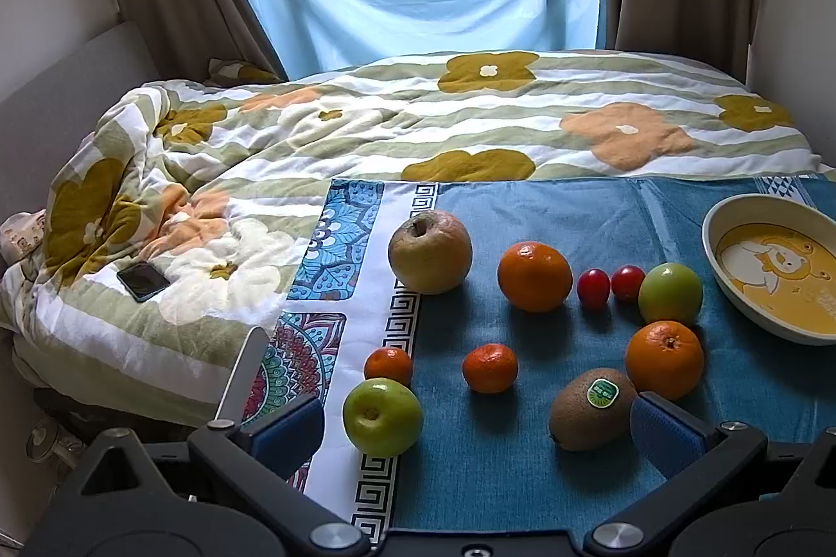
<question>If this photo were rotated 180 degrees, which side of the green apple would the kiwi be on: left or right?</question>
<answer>left</answer>
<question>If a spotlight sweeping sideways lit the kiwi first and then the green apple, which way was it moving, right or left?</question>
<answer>left</answer>
